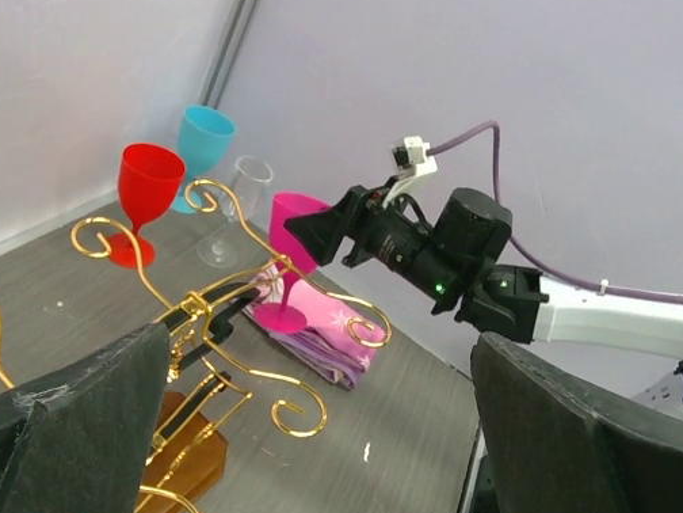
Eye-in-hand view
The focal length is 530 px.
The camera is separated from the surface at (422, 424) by 83 centimetres.
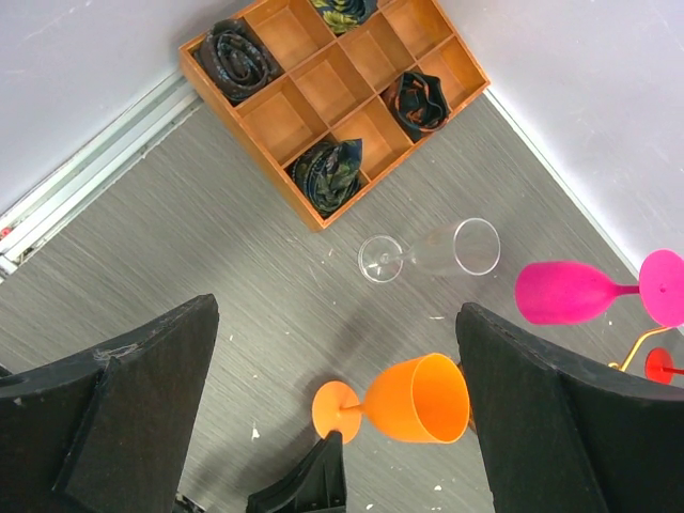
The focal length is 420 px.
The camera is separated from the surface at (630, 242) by 74 centimetres.
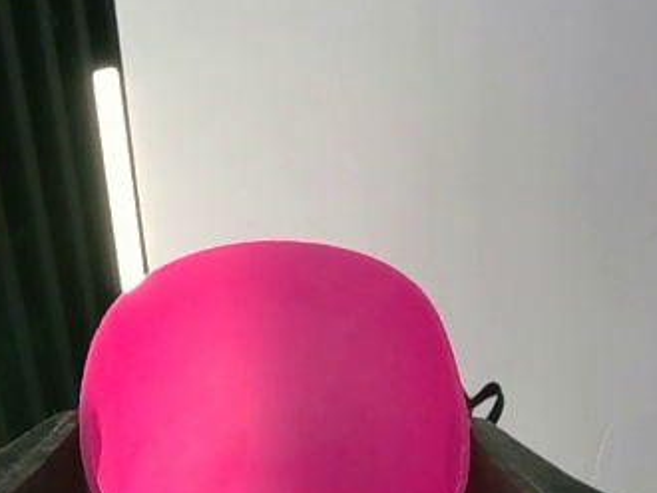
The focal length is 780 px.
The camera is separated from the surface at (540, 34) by 65 centimetres.
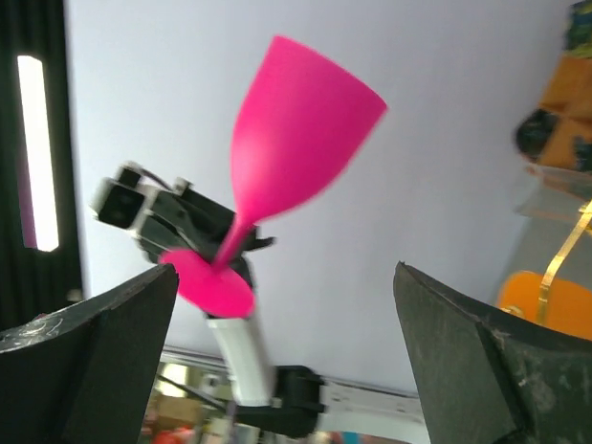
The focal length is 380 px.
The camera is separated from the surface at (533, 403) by 6 centimetres.
